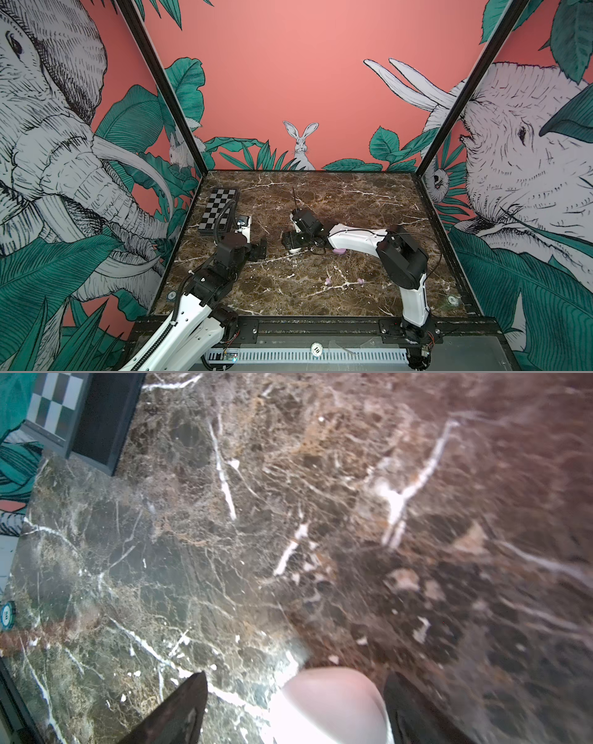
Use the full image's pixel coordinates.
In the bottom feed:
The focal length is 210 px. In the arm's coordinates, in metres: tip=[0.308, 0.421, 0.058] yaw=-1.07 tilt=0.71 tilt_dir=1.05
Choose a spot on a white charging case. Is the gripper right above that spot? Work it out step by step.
White charging case: pixel (330, 704)
Going straight down, the gripper lands at: (317, 658)
Error right in the picture ≈ 0.014 m
Error up in the picture ≈ -0.011 m
Picture right, in the arm's axes = (cos(yaw), sin(yaw)) = (cos(-1.07), sin(-1.07)) = (0.480, -0.877)
Picture up, in the arm's axes = (-sin(yaw), cos(yaw)) = (0.877, 0.480)
Move = error right * picture right + error up * picture up = 0.014 * (0.480, -0.877) + (-0.011) * (0.877, 0.480) = (-0.003, -0.018) m
Target = tip + move = (0.308, 0.421) + (-0.003, -0.018) = (0.305, 0.403) m
Length of the move = sqrt((-0.003)^2 + (-0.018)^2) = 0.018 m
Lined up (within 0.02 m)? 0.018 < 0.02, so yes
